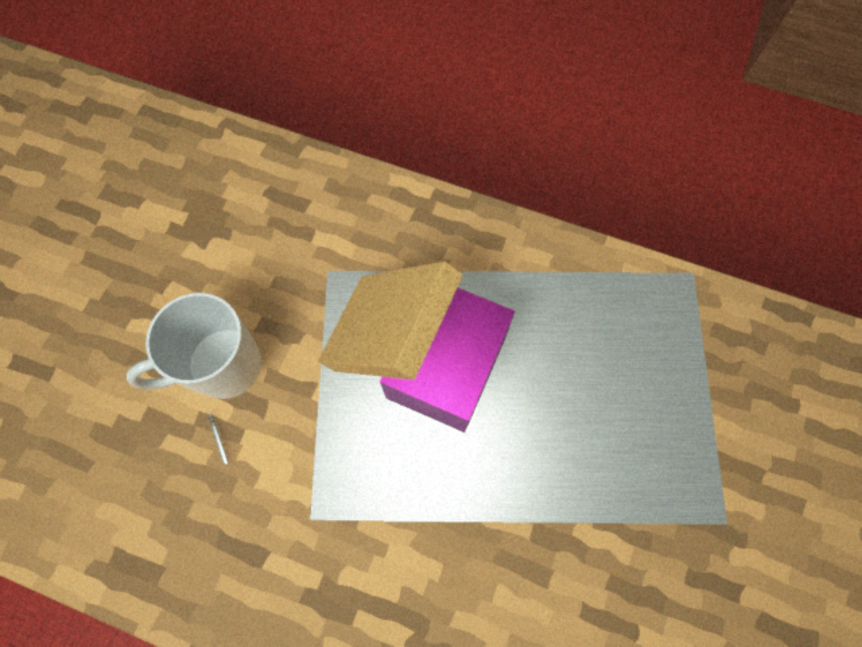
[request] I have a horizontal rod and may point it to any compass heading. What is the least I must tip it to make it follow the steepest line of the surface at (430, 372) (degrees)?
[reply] 0
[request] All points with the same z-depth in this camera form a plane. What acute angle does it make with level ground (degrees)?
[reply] 19
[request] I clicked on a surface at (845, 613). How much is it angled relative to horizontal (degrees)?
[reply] 0
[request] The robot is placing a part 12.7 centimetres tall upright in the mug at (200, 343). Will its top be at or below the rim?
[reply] nope
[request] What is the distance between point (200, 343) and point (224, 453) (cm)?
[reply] 11.5
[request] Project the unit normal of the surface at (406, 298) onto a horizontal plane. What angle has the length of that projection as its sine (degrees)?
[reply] 52
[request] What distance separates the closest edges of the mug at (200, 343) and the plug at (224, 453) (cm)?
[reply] 1.5
